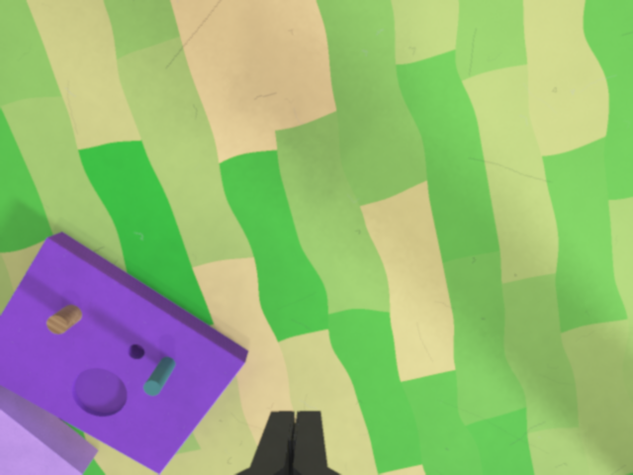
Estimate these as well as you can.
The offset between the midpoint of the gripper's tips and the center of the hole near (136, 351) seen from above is 97 mm.
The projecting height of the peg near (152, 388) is 24 mm.
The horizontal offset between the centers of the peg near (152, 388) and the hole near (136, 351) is 19 mm.
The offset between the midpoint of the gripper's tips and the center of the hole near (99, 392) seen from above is 128 mm.
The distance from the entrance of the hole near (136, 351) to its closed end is 11 mm.
